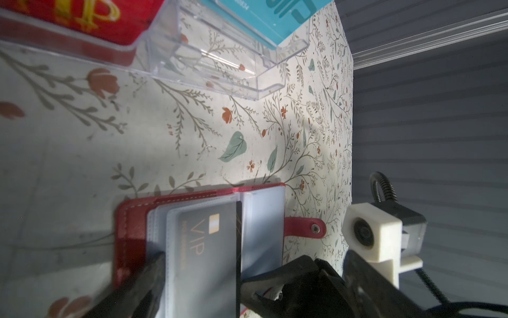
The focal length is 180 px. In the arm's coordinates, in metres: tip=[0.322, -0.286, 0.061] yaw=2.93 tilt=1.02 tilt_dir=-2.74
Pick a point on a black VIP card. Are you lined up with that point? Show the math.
Black VIP card: pixel (209, 254)
Where the gripper would land if it went straight down: (207, 245)
Gap right in the image ≈ 0.001 m
Gap up in the image ≈ -0.006 m
Image right, in the arm's axes = (cos(yaw), sin(yaw)) = (cos(2.93), sin(2.93)) = (-0.978, 0.210)
Image up, in the arm's axes = (-sin(yaw), cos(yaw)) = (-0.210, -0.978)
Move = gap right × image right + gap up × image up = 0.001 × (-0.978, 0.210) + (-0.006) × (-0.210, -0.978) = (0.000, 0.006) m
Goal = tip + move = (0.322, -0.286) + (0.000, 0.006) = (0.322, -0.280) m
Distance to move = √(0.000² + 0.006²) = 0.006 m
Lined up (within 0.02 m)? 0.006 < 0.02, so yes
